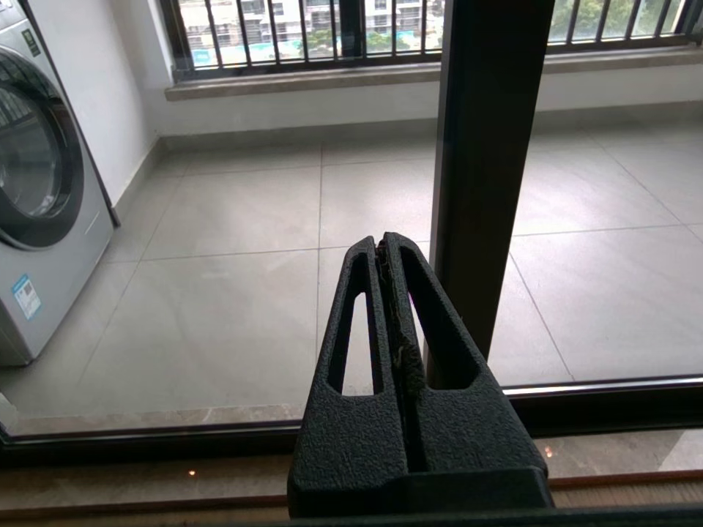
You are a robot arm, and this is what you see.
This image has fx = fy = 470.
Question: The point at <625, 228> from the point at <181, 107>, distance?
Options: 3.7 feet | 10.0 feet | 16.4 feet | 6.1 feet
Answer: 6.1 feet

Question: Estimate, in the real 3D scene, the distance from the point at <79, 277> to the point at <228, 428>.
Options: 2.3 feet | 4.9 feet
Answer: 2.3 feet

Question: Where along the depth axis is the point at <701, 416>, counting from the camera?
Options: 1.5 feet | 0.3 feet | 3.3 feet | 0.7 feet
Answer: 3.3 feet

Question: Depth estimate for the point at <181, 107>, please.
Options: 4.2 feet | 6.9 feet
Answer: 6.9 feet

